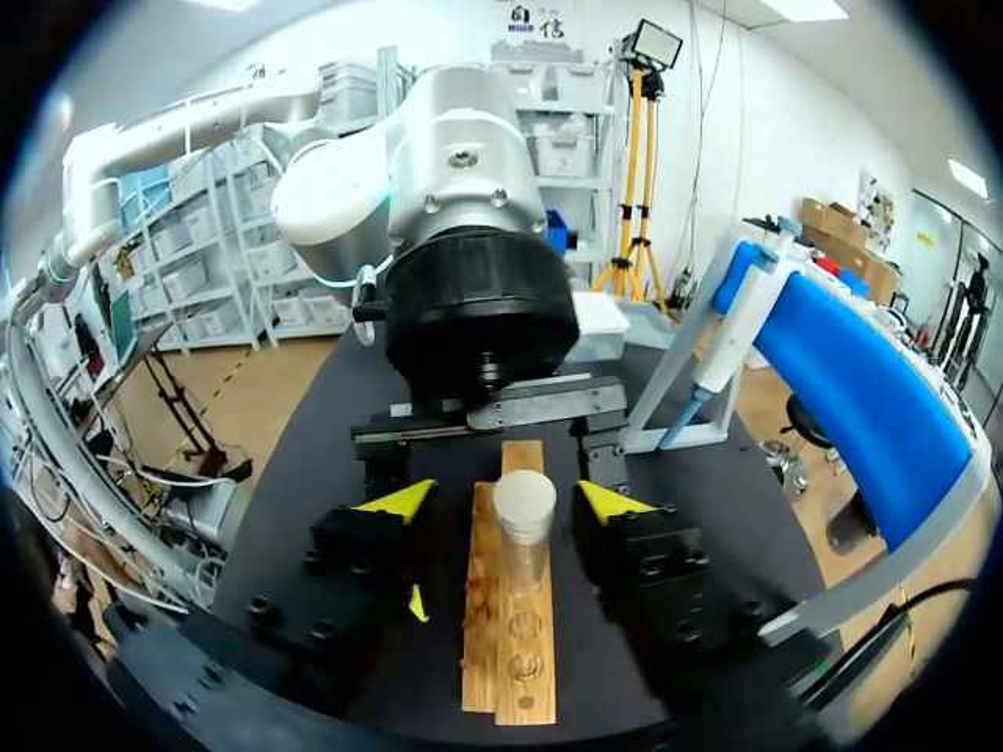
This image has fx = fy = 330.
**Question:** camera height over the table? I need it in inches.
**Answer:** 12.5 inches.

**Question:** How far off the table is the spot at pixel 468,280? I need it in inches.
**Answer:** 11.2 inches.

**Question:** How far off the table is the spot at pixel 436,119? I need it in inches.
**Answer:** 13.6 inches.

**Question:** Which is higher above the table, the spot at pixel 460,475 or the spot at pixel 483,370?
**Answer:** The spot at pixel 483,370.

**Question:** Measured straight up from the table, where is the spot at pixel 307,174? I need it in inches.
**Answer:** 12.9 inches.

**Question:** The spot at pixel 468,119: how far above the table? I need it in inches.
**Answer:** 13.5 inches.

